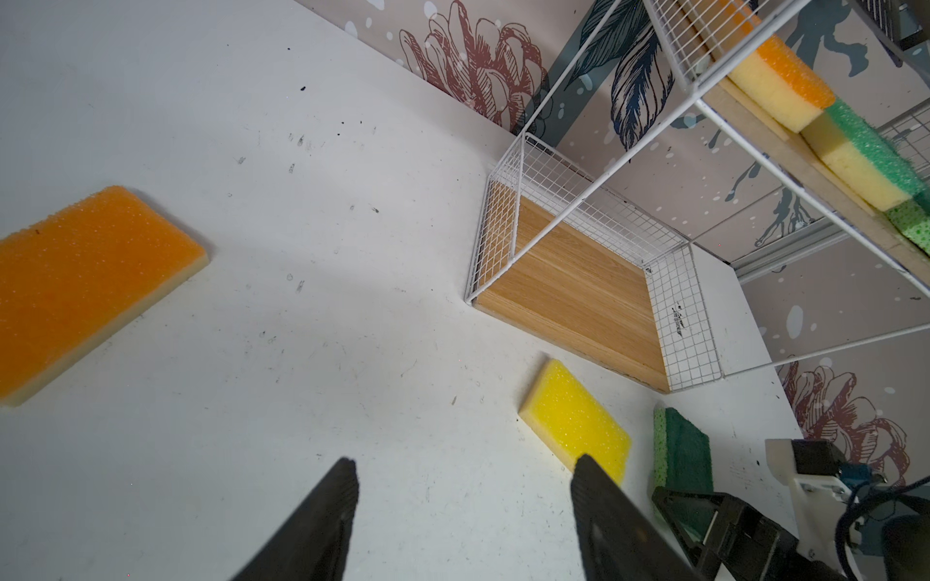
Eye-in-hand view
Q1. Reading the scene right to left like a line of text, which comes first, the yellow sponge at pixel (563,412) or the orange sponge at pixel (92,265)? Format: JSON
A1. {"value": "the yellow sponge"}

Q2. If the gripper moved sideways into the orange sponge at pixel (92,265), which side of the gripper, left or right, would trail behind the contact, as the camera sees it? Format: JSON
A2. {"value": "right"}

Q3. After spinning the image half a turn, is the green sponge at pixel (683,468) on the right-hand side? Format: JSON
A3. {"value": "no"}

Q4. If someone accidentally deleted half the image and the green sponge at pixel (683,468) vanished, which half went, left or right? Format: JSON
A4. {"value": "right"}

